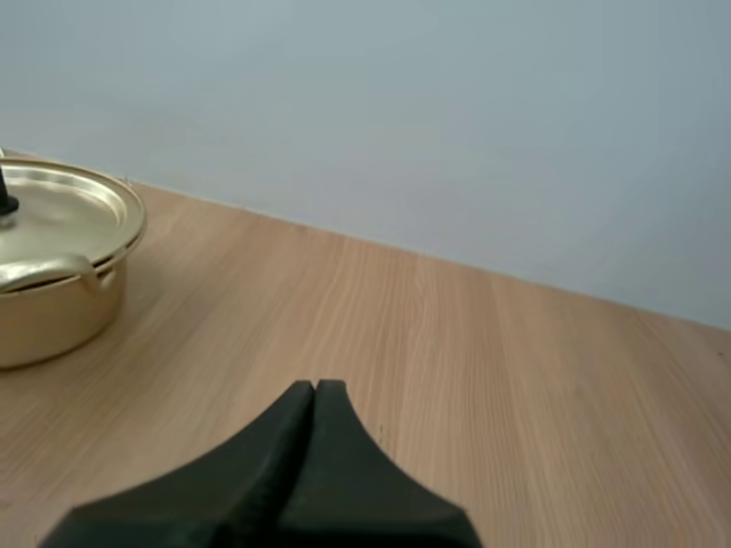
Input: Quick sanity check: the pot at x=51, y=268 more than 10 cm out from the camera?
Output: yes
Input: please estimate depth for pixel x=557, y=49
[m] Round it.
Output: Maybe 0.38 m.
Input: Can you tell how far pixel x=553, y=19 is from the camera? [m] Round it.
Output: Looks like 0.37 m.
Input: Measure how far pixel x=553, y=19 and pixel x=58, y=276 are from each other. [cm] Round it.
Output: roughly 41 cm
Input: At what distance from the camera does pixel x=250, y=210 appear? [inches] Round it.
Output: 20 in.
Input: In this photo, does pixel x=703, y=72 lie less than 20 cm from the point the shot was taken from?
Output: no
